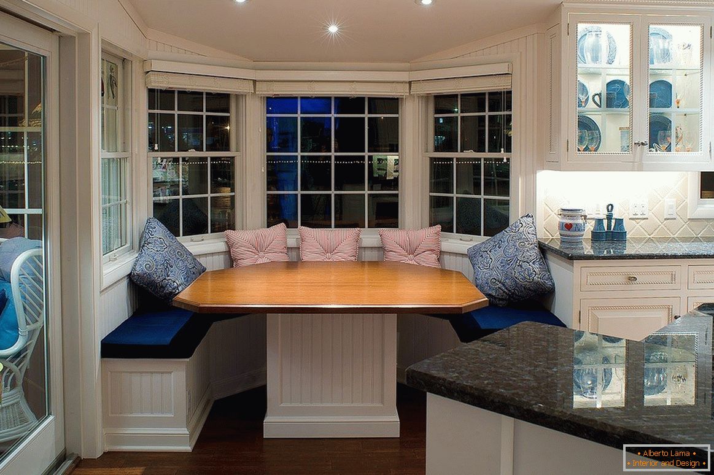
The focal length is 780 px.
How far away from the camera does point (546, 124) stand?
189 inches

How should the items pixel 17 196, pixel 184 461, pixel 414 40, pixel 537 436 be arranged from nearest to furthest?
pixel 537 436
pixel 17 196
pixel 184 461
pixel 414 40

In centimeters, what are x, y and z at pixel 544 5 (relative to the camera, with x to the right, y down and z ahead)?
(110, -136, 454)

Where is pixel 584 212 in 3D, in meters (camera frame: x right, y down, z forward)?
(1.41, -0.16, 4.79)

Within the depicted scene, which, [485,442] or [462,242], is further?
[462,242]

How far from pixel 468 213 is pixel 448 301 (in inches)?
67.9

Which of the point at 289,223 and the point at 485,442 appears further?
the point at 289,223

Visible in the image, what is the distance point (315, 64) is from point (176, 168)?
47.5 inches

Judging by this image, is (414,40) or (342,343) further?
(414,40)

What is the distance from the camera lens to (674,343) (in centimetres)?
197

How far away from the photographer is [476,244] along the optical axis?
5180 mm

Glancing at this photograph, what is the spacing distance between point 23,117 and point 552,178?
3.12 metres

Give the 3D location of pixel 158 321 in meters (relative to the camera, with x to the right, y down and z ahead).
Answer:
(-1.10, 0.46, 4.30)

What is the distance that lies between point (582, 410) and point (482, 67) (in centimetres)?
389

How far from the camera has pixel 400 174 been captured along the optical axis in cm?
557

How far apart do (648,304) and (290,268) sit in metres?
2.09

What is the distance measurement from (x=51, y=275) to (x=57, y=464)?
3.01 feet

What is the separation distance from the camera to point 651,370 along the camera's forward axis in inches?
66.1

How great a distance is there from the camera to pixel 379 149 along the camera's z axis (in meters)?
5.59

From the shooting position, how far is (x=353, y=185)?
562cm

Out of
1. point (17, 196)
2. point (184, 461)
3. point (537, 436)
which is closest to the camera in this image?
point (537, 436)

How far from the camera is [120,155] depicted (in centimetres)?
455

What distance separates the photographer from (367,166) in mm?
5605
